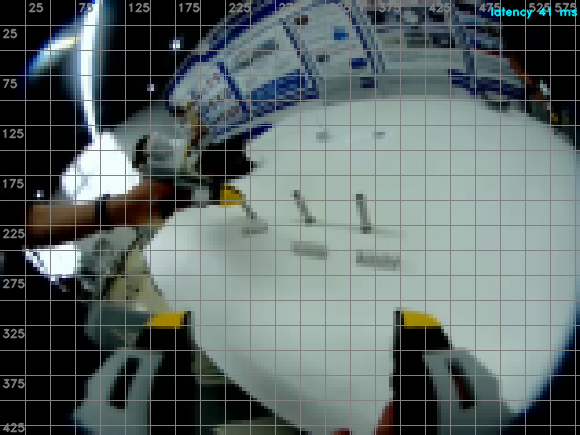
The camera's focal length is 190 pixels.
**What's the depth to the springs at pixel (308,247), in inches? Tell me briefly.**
Somewhere near 10.0 in.

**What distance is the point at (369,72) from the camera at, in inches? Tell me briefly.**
Maybe 54.8 in.

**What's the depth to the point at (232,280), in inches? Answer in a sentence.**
The camera is 10.8 in from the point at (232,280).

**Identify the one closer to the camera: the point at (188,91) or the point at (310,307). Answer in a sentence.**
That's the point at (310,307).

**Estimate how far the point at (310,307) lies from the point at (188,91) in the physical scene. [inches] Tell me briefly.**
160.0 in or so.

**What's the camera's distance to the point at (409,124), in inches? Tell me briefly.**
16.9 in or so.

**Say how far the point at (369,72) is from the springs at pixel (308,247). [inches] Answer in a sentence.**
It's about 83.4 in.

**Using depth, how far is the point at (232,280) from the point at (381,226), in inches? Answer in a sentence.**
It's about 9.2 in.

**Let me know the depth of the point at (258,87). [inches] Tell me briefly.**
Close to 83.4 in.

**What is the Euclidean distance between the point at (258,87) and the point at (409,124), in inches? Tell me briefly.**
Close to 97.6 in.

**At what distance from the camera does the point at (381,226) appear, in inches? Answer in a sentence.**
Its depth is about 9.3 in.

